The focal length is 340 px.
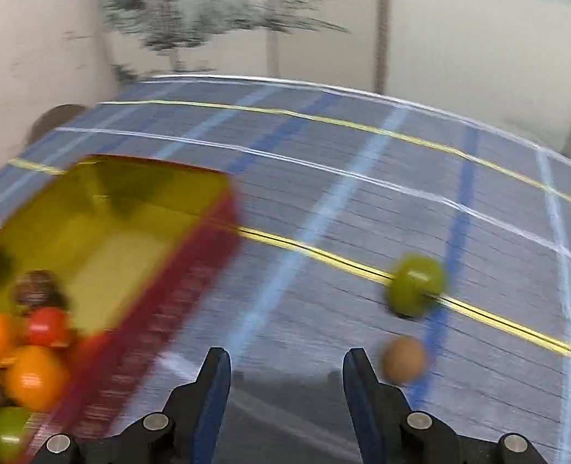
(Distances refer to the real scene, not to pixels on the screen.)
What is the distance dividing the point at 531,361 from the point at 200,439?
19.2cm

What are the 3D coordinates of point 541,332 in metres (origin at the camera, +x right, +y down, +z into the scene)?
(0.170, 0.060, 0.167)

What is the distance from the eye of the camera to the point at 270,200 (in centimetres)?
27.6

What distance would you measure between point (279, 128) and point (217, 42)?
101.4cm

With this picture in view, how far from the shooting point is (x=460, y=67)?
2.066ft

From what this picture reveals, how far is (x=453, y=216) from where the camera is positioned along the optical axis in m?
0.25

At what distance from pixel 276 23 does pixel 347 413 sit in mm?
1140

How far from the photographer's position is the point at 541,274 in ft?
0.67

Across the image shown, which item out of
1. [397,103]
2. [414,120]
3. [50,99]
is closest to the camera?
[414,120]

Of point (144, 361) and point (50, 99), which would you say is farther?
point (50, 99)

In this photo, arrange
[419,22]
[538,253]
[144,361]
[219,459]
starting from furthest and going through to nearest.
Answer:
[419,22]
[538,253]
[144,361]
[219,459]

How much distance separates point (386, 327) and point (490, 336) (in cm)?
6.8

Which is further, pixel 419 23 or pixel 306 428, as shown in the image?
pixel 419 23

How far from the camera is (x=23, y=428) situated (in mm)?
106

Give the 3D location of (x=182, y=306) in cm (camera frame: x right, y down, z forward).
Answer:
(-5.9, 4.2, 18.1)

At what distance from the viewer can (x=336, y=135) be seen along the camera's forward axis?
1.197 ft

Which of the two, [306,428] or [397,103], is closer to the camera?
[306,428]

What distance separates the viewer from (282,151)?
340 mm

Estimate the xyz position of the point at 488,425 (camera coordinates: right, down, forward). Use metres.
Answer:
(0.107, 0.097, 0.130)

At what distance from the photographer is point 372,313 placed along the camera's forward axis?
189 millimetres

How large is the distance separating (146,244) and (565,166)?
1.674ft

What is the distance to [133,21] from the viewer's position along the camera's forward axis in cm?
122.6

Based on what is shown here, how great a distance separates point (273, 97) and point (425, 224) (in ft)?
1.06
